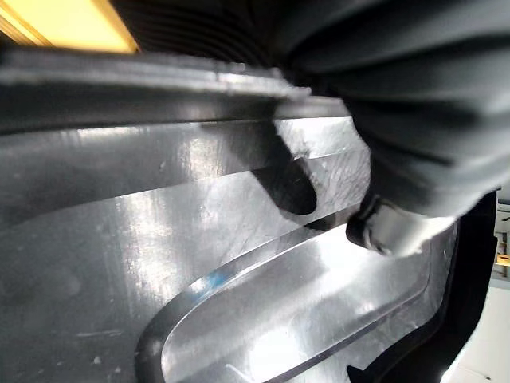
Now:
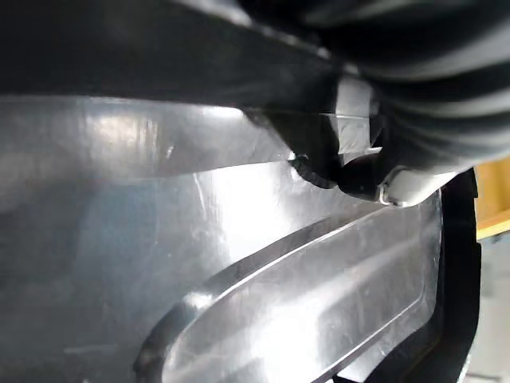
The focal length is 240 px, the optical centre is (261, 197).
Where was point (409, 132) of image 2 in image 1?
on the gripper
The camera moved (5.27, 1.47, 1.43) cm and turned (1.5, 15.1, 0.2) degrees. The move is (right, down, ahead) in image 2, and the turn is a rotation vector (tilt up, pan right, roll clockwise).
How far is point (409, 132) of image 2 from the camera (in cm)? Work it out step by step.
Same point in image 1: it moves with the camera, so can't triangulate
Depth by eye ≈ 6.7 cm
